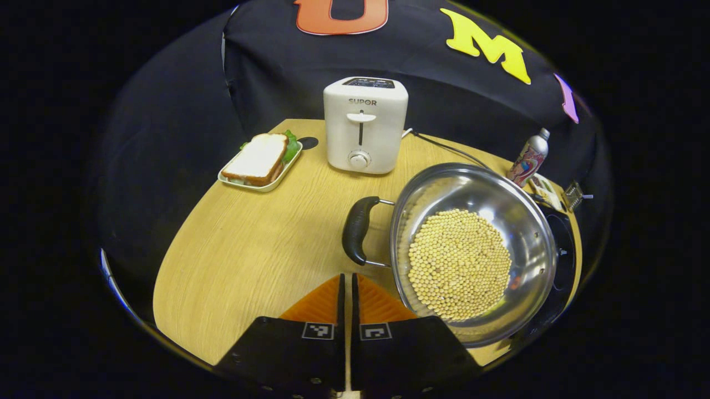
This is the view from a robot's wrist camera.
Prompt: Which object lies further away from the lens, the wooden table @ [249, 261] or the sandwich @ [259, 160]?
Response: the sandwich

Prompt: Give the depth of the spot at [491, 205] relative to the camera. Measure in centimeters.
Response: approximately 21.4 cm

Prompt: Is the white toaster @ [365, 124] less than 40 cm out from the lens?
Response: yes

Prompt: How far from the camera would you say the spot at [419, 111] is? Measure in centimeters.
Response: approximately 43.2 cm

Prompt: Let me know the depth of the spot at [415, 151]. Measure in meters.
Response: approximately 0.351 m

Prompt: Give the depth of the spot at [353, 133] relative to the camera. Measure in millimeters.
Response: approximately 222 mm

